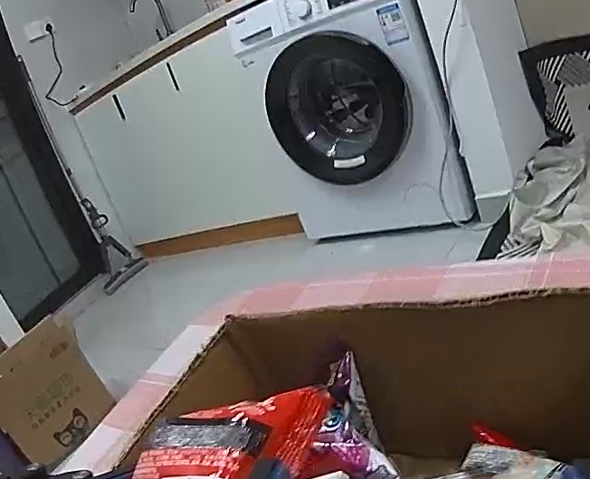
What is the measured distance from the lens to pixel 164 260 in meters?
3.068

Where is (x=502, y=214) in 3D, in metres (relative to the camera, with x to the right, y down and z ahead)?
(0.683, -0.094, 1.758)

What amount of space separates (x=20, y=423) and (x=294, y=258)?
1298mm

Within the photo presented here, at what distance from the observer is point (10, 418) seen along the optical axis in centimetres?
138.0

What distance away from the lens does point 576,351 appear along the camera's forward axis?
0.648ft

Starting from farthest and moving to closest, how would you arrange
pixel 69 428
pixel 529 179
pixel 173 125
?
1. pixel 173 125
2. pixel 529 179
3. pixel 69 428

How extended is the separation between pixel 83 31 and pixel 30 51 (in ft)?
1.206

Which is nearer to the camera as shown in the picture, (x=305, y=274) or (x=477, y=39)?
(x=477, y=39)

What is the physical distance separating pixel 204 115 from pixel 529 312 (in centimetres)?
234.0

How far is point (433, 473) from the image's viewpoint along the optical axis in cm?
25.7

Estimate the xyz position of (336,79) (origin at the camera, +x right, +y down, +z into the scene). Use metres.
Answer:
(0.131, -0.593, 2.004)

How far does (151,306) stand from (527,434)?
239.3 centimetres

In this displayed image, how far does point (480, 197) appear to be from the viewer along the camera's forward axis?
195.0cm

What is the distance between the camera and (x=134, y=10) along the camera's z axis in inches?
119.56

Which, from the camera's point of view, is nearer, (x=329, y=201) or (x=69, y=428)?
(x=69, y=428)

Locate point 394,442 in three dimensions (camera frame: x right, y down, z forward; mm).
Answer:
(50, 106, 274)

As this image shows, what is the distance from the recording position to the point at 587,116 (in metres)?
2.226

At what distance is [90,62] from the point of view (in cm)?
296.5

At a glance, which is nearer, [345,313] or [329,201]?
[345,313]

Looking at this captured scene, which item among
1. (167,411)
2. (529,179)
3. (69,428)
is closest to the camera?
(167,411)

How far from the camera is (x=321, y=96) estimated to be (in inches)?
82.10

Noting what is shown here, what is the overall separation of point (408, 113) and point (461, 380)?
174.8 centimetres

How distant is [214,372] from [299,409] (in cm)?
7.9
